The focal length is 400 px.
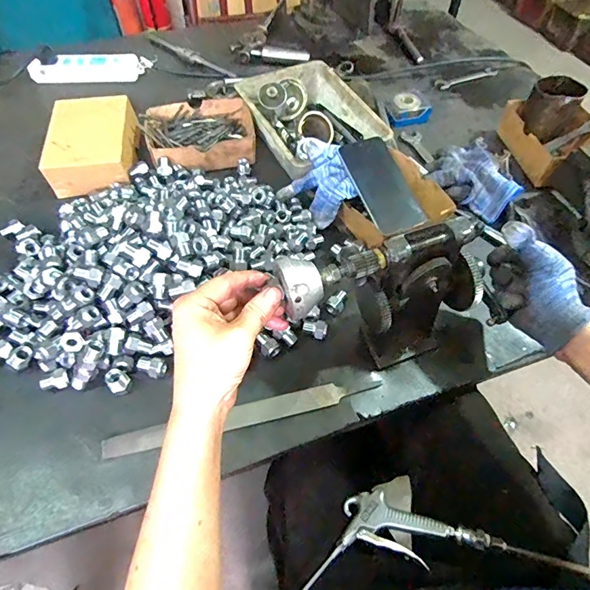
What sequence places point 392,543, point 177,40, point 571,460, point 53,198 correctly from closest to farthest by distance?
point 392,543
point 53,198
point 177,40
point 571,460

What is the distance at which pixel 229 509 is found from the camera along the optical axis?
0.918 meters

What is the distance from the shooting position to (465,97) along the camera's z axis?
31.64 inches

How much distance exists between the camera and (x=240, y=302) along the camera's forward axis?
1.149ft

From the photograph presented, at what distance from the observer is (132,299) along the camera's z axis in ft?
1.468

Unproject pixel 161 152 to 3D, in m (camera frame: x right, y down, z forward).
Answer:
(-0.207, -0.219, 0.623)

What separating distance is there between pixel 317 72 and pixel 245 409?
2.031 feet

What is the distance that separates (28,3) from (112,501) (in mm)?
2106

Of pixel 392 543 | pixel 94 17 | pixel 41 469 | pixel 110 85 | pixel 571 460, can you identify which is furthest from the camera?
pixel 94 17

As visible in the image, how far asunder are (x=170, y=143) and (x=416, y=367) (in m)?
0.512

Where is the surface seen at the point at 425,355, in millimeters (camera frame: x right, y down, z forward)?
(156, 72, 482)

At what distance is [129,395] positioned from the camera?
452 mm

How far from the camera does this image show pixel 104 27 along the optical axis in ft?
6.188

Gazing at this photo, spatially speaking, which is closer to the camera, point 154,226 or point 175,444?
point 175,444

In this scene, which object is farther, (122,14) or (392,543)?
(122,14)

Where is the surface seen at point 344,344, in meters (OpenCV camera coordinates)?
(0.060, 0.060, 0.489)

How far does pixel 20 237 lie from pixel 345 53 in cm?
77.1

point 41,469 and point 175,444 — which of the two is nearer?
point 175,444

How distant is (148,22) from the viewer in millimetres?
2005

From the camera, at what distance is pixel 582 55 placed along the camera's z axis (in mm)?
2189

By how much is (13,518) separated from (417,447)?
461 mm

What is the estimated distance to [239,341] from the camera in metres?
0.294

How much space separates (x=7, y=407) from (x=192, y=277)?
242 millimetres
